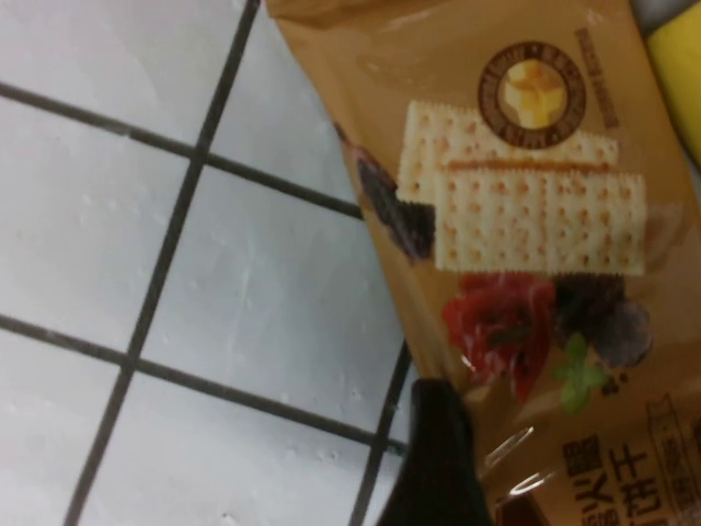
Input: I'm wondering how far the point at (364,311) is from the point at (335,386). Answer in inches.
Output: About 0.6 inches
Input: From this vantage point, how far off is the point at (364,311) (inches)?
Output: About 5.0 inches
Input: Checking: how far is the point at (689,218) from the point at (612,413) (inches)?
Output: About 1.4 inches
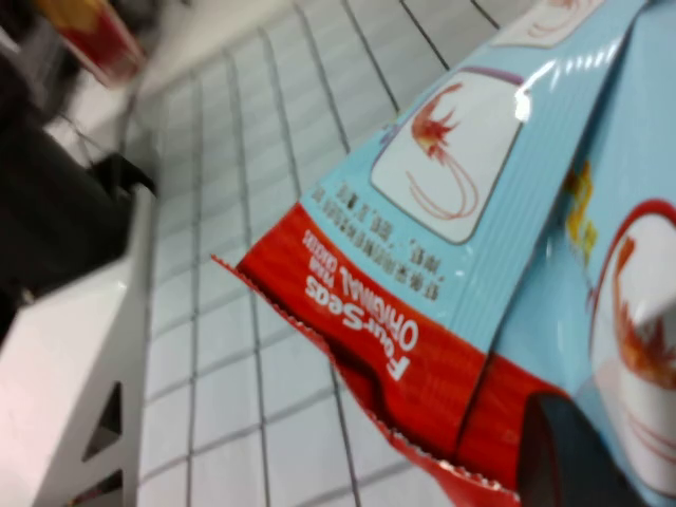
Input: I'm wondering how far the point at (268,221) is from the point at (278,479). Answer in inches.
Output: About 6.8 inches
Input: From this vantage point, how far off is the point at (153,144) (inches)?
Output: About 21.6 inches
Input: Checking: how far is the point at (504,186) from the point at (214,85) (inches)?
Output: About 19.4 inches
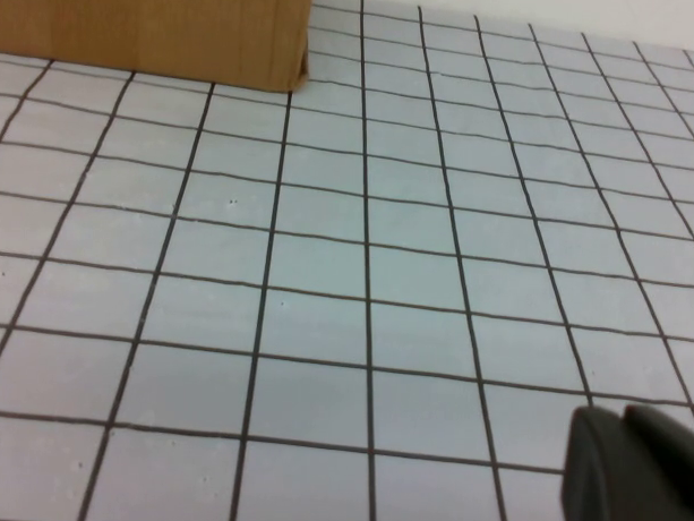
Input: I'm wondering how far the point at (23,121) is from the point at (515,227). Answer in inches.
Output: About 10.6 inches
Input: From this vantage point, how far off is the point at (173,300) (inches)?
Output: About 11.6 inches
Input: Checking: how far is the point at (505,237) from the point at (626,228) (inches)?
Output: About 3.1 inches
